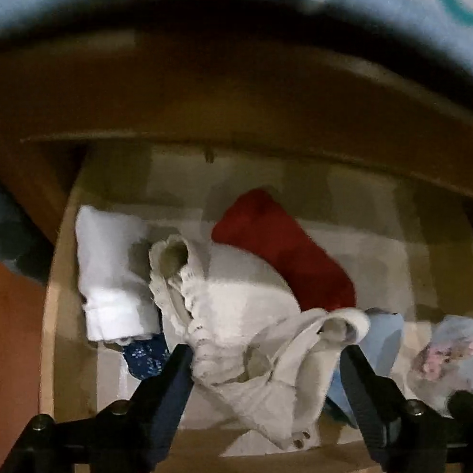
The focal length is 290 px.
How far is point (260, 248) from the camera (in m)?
0.218
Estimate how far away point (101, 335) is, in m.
0.161
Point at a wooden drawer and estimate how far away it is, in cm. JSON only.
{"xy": [49, 322], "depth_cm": 14.1}
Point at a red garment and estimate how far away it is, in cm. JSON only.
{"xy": [286, 250], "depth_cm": 21.3}
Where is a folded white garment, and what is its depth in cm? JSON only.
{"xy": [109, 274], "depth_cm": 16.2}
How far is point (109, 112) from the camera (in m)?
0.099
